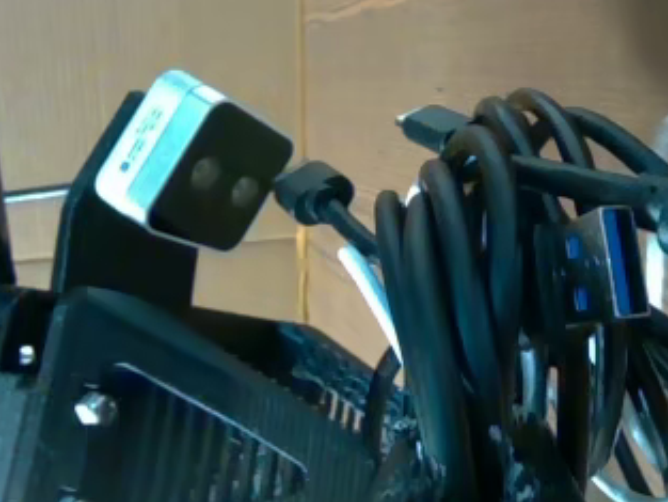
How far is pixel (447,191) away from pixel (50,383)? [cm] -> Straight line: 9.9 cm.
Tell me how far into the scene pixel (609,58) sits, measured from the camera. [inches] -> 13.1 in or so.
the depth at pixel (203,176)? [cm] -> Around 20.1 cm.
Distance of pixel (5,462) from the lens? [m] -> Roughly 0.158 m from the viewpoint.
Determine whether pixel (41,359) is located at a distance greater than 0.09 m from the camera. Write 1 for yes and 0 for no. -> 1
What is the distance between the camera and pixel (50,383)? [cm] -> Maybe 15.7 cm.
